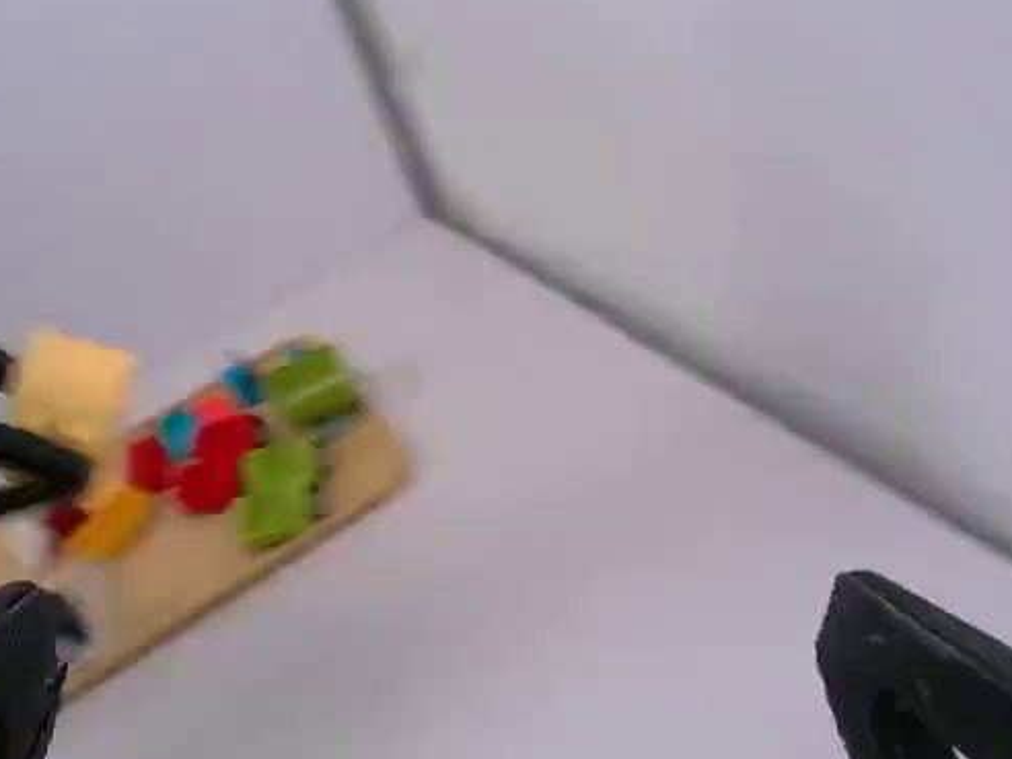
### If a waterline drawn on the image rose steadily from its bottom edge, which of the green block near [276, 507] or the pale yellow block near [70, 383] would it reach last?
the pale yellow block

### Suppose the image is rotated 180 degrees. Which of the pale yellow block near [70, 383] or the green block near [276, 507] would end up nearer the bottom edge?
the pale yellow block

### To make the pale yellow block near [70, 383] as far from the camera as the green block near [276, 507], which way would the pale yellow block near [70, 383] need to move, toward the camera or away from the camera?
away from the camera

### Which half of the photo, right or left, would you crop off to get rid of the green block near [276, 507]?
left

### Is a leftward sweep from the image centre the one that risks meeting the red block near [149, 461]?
yes

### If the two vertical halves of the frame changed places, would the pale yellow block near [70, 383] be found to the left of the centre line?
no

